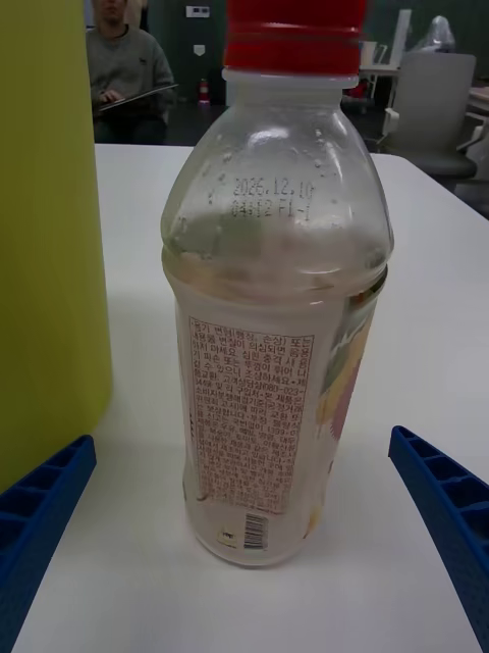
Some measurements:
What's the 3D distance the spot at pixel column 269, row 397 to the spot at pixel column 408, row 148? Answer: around 2.682 metres
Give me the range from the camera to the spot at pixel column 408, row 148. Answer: around 2.359 metres
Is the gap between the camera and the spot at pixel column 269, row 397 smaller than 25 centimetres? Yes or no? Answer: yes
